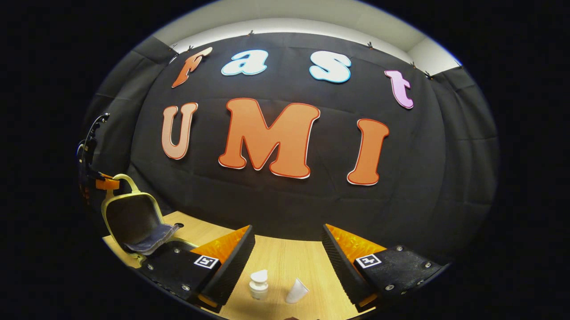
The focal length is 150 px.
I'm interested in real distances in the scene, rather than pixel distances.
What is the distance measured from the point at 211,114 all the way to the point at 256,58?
351 mm

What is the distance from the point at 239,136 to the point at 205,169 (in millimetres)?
213

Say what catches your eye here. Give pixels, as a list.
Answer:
- white tube (296, 290)
- small white bottle (258, 285)

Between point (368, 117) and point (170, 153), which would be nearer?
point (368, 117)

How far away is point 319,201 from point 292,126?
0.326m

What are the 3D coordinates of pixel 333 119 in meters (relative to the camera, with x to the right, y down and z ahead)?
(0.168, -0.178, 0.458)

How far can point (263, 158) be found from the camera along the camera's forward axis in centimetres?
48.4

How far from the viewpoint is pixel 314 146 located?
0.473m

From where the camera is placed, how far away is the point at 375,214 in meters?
0.508

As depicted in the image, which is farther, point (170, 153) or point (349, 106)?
point (170, 153)

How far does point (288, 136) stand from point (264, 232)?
18.77 inches

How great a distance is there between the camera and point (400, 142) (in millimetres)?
449

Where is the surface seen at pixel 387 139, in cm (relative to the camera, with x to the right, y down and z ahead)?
(40.2, -11.3, 45.3)

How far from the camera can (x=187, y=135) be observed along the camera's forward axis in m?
0.489

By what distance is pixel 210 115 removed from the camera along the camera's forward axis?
1.572ft

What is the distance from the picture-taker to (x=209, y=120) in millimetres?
481

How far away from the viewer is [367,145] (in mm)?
462
